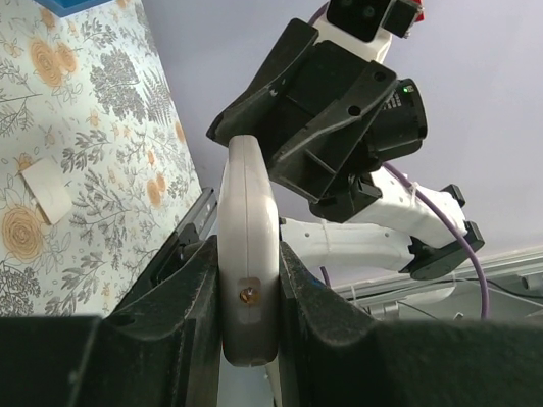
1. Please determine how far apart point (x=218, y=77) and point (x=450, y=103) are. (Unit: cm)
44.1 cm
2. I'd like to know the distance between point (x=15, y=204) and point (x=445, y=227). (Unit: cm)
46.6 cm
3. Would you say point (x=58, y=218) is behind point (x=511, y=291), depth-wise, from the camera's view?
nope
